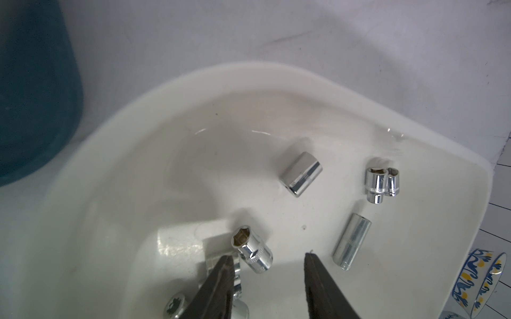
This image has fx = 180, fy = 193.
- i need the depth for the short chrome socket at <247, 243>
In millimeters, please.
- 115 mm.
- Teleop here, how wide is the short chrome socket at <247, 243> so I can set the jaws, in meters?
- 0.017 m.
